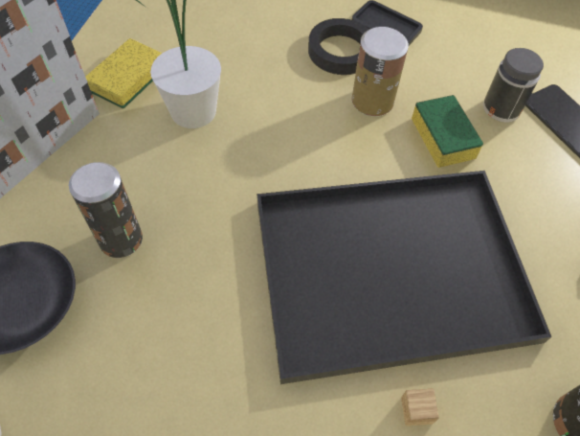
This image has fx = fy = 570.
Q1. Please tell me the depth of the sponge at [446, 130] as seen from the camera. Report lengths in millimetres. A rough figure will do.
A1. approx. 795 millimetres

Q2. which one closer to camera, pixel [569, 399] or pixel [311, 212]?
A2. pixel [569, 399]

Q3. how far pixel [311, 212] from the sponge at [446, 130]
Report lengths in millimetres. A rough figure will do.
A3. approx. 230 millimetres

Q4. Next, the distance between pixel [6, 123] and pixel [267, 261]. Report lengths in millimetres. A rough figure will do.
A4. approx. 358 millimetres

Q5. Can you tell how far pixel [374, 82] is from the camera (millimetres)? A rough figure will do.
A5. approx. 790 millimetres

